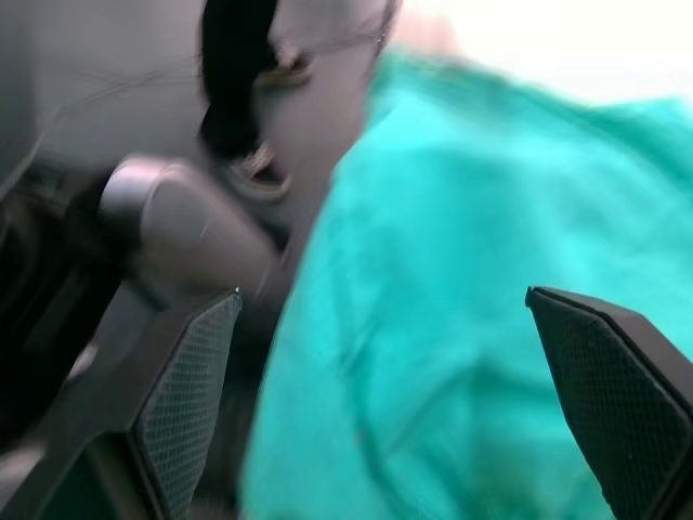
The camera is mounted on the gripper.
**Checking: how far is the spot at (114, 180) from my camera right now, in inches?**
12.6 inches.

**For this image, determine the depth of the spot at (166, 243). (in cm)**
33.3 centimetres.

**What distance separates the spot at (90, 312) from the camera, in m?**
0.309 metres.

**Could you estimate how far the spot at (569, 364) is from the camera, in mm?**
88 millimetres.

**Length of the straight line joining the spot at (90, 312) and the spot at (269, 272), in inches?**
7.0 inches.

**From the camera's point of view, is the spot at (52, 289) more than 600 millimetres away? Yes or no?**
No.

